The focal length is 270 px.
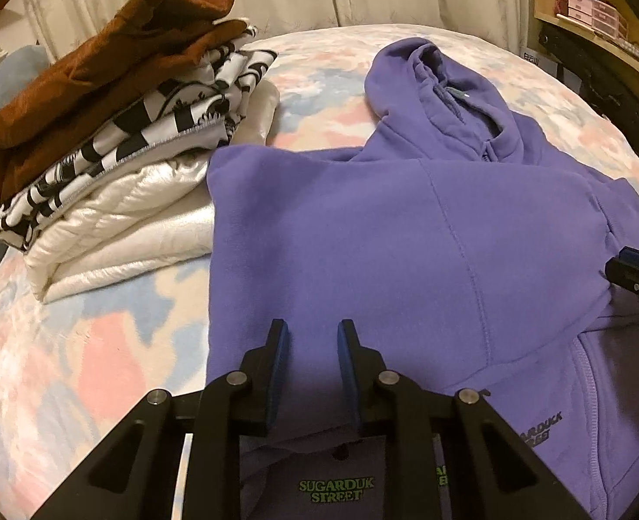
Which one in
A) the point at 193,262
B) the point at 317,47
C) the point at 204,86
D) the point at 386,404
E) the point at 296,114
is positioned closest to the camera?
the point at 386,404

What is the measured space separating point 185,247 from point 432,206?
0.626 ft

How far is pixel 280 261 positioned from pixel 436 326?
0.330ft

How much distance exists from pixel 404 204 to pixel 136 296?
0.747ft

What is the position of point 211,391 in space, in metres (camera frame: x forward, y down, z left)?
(0.070, 0.040, 0.032)

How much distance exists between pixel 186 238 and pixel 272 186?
0.08 meters

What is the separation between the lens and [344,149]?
0.24m

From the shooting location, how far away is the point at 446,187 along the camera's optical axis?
7.35 inches

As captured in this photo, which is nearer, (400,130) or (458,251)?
(458,251)

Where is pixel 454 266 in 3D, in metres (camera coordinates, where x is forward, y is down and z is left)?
(0.160, 0.004, -0.088)

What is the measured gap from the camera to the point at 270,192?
17.1cm

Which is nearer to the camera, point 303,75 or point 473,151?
point 473,151

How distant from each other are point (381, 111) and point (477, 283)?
0.22 metres

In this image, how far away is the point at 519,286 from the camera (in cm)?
15.2

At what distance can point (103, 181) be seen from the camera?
14.8cm

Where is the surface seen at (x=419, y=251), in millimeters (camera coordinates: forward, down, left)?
(165, -5, -64)

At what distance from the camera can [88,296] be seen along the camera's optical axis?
19.6 centimetres

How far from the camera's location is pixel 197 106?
0.15 metres

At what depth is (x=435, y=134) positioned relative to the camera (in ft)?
0.83

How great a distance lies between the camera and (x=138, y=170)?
15.5 cm

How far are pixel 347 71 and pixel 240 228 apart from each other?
1.432ft

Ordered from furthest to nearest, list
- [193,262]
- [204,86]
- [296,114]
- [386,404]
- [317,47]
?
[317,47], [296,114], [193,262], [204,86], [386,404]

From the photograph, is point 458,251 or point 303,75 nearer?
point 458,251
